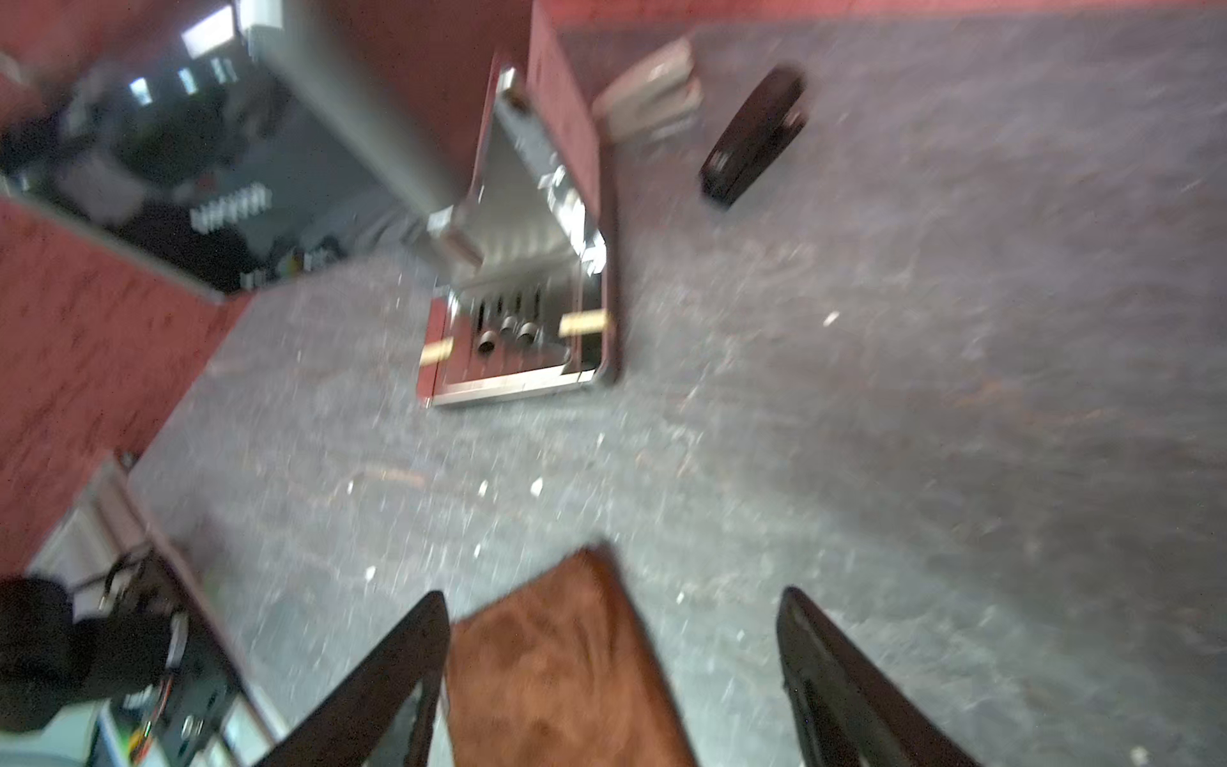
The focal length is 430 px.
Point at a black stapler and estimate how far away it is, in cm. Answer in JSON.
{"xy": [764, 126], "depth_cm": 33.4}
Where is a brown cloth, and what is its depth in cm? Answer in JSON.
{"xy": [556, 682], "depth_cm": 27.0}
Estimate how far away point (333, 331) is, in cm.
48.8
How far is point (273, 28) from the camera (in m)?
0.126
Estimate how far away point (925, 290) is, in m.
0.286
